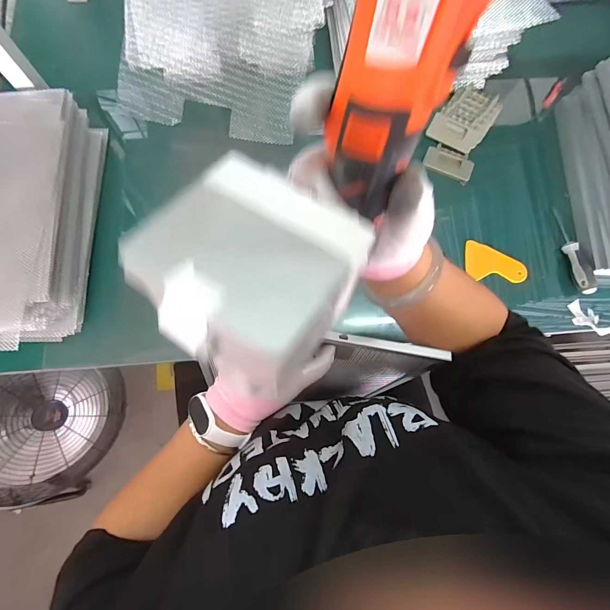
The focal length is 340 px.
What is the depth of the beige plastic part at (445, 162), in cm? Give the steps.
Edge pixels: (425, 153), (472, 173)
Real size ≈ 9.1 cm
Size in pixels = √((472 − 425)² + (173 − 153)²) = 51 px
Depth = focal length × real size ÷ size in pixels = 340 × 9.1 ÷ 51 = 60.7 cm
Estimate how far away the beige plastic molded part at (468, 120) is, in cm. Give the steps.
Edge pixels: (479, 91), (449, 148)
Real size ≈ 11.8 cm
Size in pixels = √((479 − 449)² + (148 − 91)²) = 64 px
Depth = focal length × real size ÷ size in pixels = 340 × 11.8 ÷ 64 = 62.7 cm
